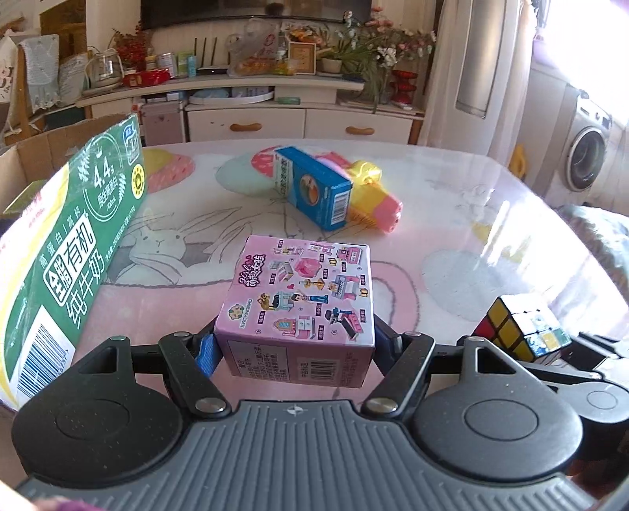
Query: What is the depth value of pixel (347, 102)?
Result: Around 120.4 cm
Query: What is the depth value of the pink box seen at (298, 298)?
Result: Around 12.0 cm
Query: What is the depth value of pixel (367, 12)?
Result: Around 105.6 cm
Query: What is the depth value of the carton seen at (58, 244)?
Result: Around 13.2 cm
Query: What is the depth value of pixel (385, 49)?
Result: Around 109.0 cm
